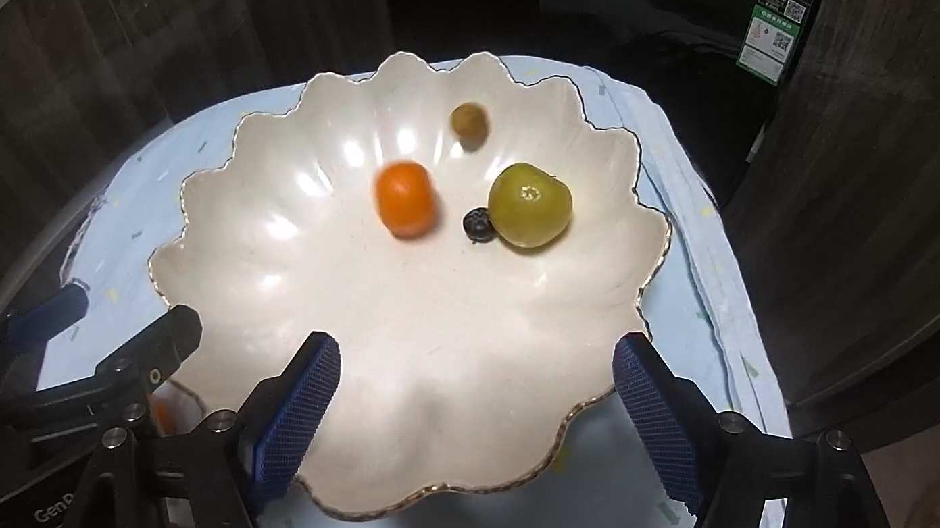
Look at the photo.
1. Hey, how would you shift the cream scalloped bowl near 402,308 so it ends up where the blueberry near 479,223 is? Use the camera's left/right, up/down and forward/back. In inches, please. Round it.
right 2 inches, up 2 inches and forward 1 inch
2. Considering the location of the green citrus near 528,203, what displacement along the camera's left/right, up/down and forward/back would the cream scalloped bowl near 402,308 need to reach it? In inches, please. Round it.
right 3 inches, up 2 inches and back 1 inch
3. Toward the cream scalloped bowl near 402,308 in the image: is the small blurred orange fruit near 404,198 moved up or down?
down
